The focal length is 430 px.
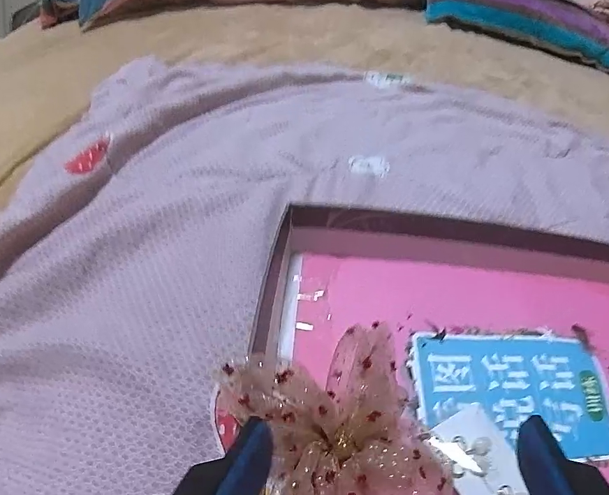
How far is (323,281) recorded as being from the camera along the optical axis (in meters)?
0.268

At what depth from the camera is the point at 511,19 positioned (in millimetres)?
884

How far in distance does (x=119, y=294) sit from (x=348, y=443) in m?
0.163

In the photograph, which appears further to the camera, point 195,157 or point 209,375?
point 195,157

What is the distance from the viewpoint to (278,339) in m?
0.232

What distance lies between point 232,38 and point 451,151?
527mm

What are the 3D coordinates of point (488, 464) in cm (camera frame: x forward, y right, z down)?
(16.5, 8.2, 9.9)

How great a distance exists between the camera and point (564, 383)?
0.208 metres

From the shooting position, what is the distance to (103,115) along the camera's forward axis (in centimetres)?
41.7

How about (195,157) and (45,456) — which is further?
(195,157)

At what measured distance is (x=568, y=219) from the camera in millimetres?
331

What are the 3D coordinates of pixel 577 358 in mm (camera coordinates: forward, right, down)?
(221, 167, 65)

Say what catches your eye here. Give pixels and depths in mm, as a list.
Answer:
- earring card (482, 480): 160 mm
- bow (348, 447): 161 mm

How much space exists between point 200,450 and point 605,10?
1.713 m

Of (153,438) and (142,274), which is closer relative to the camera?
(153,438)

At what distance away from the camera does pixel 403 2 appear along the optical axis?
105.9 cm

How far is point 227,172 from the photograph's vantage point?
1.113ft

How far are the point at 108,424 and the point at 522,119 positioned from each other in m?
0.539
